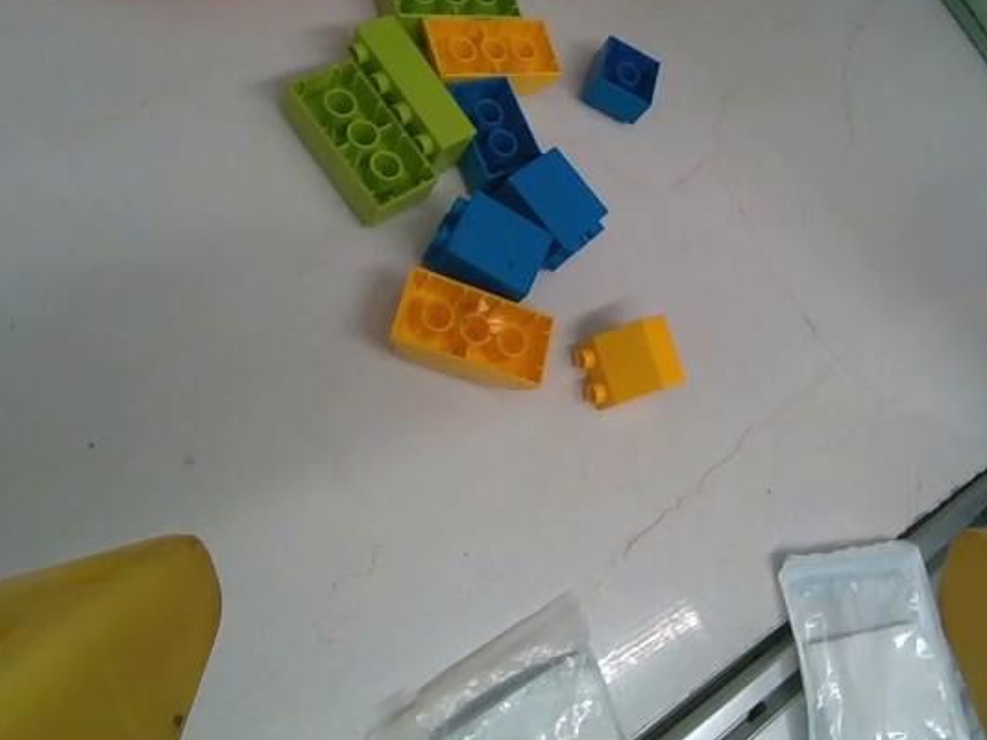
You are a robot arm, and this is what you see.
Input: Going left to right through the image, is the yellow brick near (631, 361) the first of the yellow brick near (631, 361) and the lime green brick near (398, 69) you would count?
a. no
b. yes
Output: a.
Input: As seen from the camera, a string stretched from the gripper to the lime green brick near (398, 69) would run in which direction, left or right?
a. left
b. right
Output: a.
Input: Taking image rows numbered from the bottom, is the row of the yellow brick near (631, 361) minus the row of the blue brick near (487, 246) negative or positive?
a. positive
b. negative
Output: b.
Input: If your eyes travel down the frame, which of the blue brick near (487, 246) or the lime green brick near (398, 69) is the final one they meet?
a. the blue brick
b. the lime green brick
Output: a.
